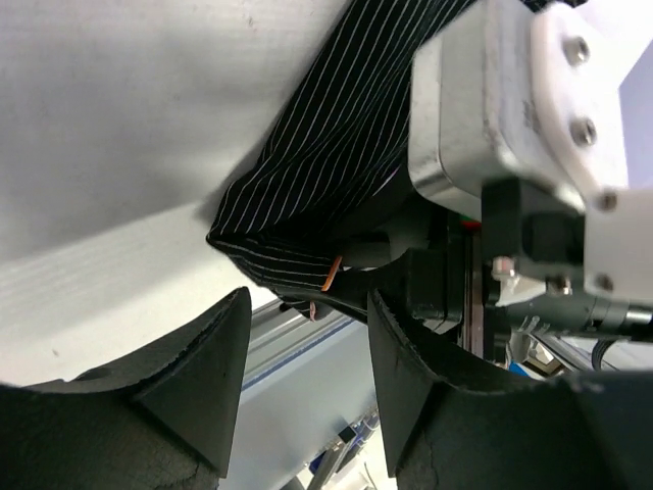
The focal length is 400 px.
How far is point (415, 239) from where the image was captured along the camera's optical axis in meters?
0.16

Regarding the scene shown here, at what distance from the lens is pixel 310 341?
0.37 m

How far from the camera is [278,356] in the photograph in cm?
34.5

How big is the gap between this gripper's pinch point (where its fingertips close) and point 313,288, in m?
0.04

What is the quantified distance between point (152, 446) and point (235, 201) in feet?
0.42

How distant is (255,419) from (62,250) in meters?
0.31

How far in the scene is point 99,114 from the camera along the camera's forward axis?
0.405 feet

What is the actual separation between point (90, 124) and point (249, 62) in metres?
0.06

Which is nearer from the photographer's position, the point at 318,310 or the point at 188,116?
the point at 188,116

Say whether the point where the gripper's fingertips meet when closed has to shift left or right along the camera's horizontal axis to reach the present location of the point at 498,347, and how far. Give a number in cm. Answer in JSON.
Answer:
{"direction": "right", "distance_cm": 6.3}

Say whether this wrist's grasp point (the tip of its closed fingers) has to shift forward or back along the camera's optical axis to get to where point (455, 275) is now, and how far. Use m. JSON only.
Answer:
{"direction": "back", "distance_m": 0.018}

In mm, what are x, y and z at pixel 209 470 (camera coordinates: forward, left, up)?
(96, 28, -53)

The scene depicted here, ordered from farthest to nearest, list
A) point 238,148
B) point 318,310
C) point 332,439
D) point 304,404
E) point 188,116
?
1. point 332,439
2. point 304,404
3. point 318,310
4. point 238,148
5. point 188,116

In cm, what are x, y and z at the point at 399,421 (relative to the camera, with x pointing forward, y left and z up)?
(8.9, -1.7, -3.8)

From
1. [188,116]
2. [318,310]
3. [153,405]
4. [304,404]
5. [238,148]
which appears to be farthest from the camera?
[304,404]

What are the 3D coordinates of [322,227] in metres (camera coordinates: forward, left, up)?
(0.201, 0.001, 0.011)

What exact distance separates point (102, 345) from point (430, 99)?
0.18 metres

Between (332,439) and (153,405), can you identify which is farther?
(332,439)

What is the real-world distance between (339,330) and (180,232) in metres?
0.26

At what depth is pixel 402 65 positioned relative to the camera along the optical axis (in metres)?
0.18

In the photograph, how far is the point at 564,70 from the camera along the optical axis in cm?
8.4

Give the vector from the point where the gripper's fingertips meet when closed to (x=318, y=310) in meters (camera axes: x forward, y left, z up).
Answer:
(0.068, -0.002, -0.016)

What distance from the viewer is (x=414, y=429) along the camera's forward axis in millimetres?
74

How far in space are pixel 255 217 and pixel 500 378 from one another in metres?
0.14

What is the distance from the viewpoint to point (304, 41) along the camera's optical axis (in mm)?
158

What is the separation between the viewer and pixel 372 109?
7.54 inches
